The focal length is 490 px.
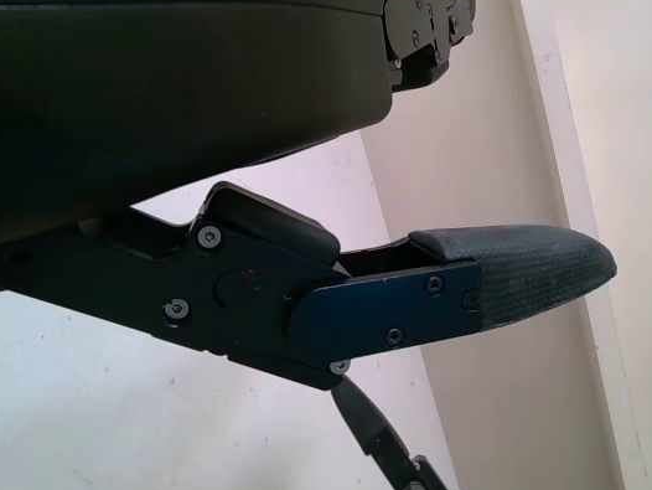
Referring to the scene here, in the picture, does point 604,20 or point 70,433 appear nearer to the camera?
point 70,433

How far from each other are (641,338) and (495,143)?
1.076ft

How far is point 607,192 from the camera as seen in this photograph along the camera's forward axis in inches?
22.47

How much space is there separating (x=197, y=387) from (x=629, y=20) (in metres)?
0.568

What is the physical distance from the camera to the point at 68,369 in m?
0.228

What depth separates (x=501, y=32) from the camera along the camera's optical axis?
1.691 ft

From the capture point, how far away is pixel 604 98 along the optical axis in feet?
1.765

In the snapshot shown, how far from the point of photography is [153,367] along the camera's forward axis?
269mm

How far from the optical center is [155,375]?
10.64 inches

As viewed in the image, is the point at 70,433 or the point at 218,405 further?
the point at 218,405

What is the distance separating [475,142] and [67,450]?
501mm

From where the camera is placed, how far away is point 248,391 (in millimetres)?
336

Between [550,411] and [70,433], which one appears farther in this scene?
[550,411]

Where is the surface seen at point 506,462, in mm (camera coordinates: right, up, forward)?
(255, -306, 683)

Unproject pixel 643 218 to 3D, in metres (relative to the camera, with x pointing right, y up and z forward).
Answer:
(0.387, 0.031, 0.568)

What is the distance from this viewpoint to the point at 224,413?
1.022 ft

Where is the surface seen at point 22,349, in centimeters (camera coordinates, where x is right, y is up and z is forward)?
(-12.8, -4.4, 21.2)

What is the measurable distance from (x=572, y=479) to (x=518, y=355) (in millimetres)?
203

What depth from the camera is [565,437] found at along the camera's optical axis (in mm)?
640

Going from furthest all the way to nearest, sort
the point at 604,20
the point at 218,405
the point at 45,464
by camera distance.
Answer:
the point at 604,20 > the point at 218,405 > the point at 45,464

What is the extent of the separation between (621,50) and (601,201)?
17.6 centimetres

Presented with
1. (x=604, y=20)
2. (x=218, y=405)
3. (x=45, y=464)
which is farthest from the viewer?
(x=604, y=20)

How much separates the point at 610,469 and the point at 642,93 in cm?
48.4
